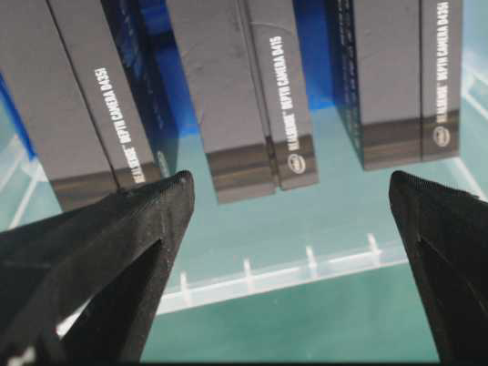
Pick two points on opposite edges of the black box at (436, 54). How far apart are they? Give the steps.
Actual size ≈ 2.0 cm
Opposite edges: (421, 54), (461, 54)
Apparent size = 461 - 421 = 40 px
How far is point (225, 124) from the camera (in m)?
0.28
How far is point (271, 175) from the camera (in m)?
0.30
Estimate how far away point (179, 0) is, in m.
0.25
